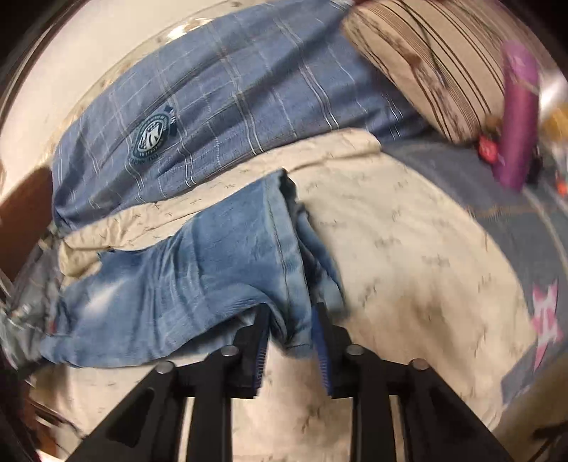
Query: Estimate the camera's range to the point at (241, 144).
Result: about 38.9 centimetres
Query: Identify whichever of the point at (181, 157) and the point at (441, 342) lies farther from the camera.
Result: the point at (181, 157)
Query: Is the point at (405, 114) more distant from the camera than 80 centimetres? Yes or no?
Result: no
Query: For this image, is the camera closer to the point at (353, 294) or not, when compared with the point at (238, 116)? Yes or no?
Result: yes
